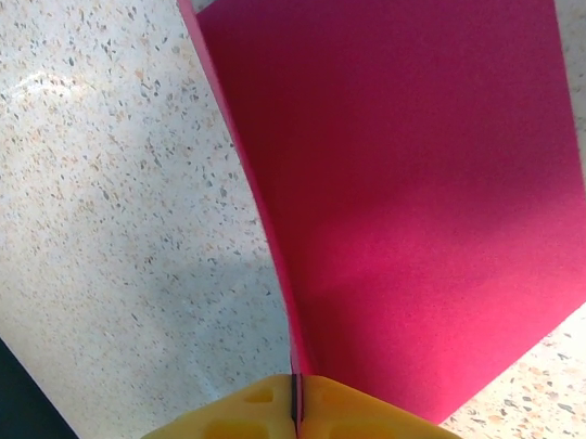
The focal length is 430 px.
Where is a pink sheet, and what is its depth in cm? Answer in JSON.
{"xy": [396, 107], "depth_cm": 10.3}
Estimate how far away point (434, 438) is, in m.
0.063
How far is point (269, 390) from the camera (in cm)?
8.2
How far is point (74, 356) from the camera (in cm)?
38.2
